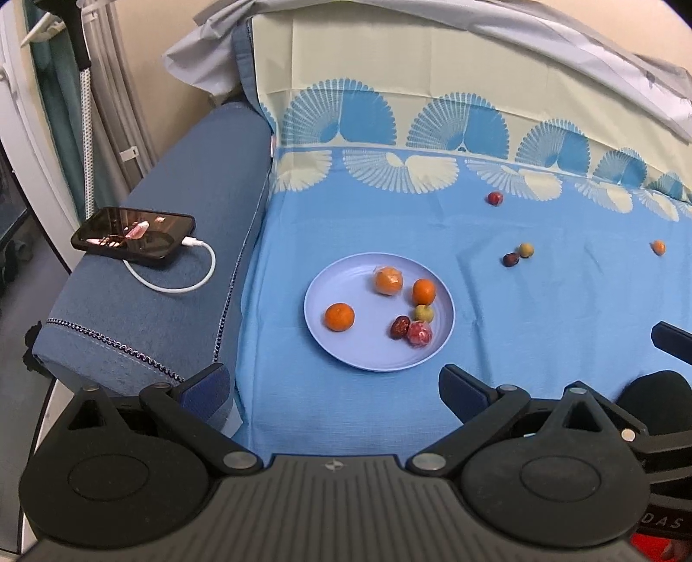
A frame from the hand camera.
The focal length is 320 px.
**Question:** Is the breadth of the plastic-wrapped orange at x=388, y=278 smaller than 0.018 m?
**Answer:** No.

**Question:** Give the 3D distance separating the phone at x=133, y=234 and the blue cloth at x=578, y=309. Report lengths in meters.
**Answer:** Straight line: 0.63 m.

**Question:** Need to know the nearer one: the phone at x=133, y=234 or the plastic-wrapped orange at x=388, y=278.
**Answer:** The phone is closer.

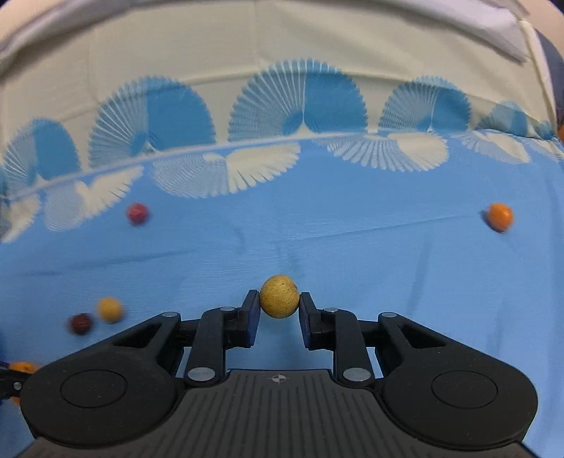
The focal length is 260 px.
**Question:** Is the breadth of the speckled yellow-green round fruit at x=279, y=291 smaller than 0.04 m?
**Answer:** Yes.

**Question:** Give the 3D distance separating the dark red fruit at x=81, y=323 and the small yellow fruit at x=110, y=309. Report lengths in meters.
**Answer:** Straight line: 0.04 m.

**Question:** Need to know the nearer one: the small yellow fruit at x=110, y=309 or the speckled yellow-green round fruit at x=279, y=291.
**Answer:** The speckled yellow-green round fruit is closer.

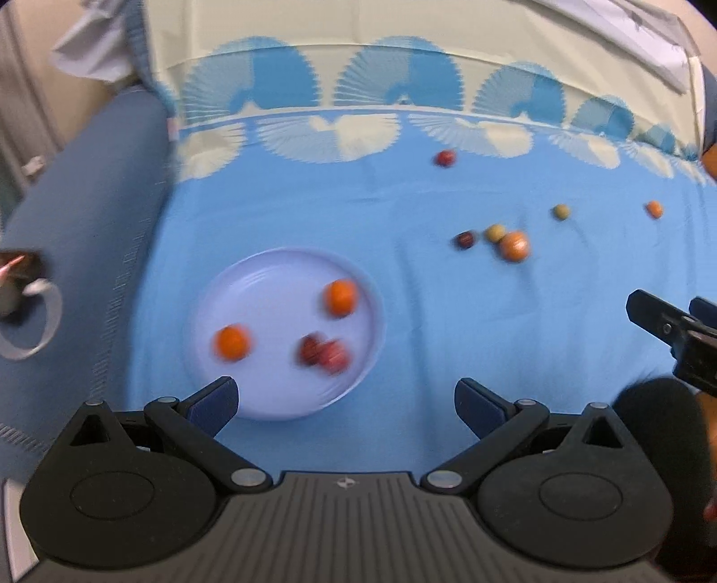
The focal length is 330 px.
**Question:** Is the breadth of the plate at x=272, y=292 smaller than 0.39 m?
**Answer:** Yes.

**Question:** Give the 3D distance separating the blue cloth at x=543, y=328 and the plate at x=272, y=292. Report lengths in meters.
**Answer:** Straight line: 0.32 m.

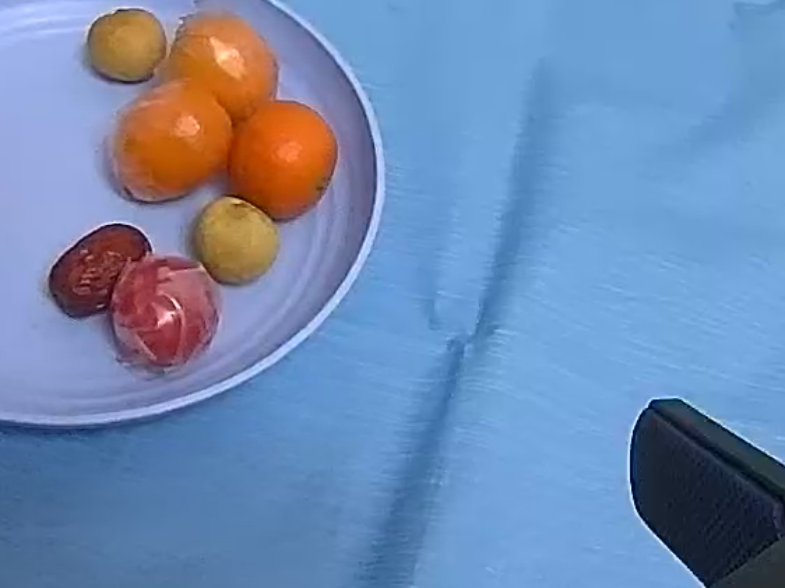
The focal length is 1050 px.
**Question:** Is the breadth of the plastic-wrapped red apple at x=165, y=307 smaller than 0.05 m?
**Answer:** Yes.

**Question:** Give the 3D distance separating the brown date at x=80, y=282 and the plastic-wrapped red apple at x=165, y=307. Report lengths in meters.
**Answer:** Straight line: 0.03 m.

